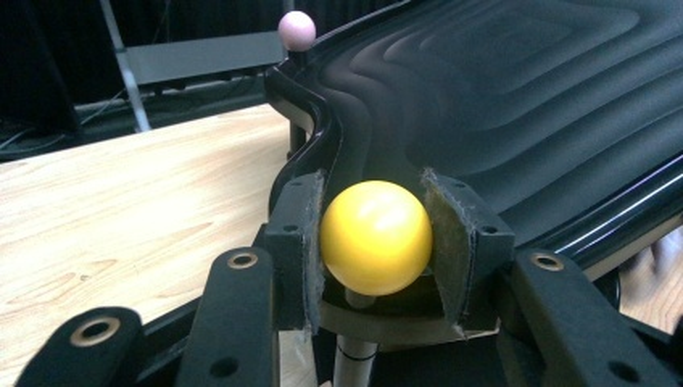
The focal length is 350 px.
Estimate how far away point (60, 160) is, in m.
0.35
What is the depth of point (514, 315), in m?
0.07
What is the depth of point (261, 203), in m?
0.31
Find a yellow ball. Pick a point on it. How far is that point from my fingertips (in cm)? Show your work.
Where the fingertips would meet: pixel (371, 217), depth ≈ 11.4 cm
Yellow ball: pixel (376, 228), depth ≈ 7.8 cm
Forward = object depth - fingertip depth = 7.8 - 11.4 = -3.6 cm
Right of the fingertips ≈ -0.2 cm
Down from the fingertips ≈ 0.0 cm
Distance = √(forward² + right² + down²) = √((-3.6)² + (-0.2)² + 0.0²) = 3.6 cm
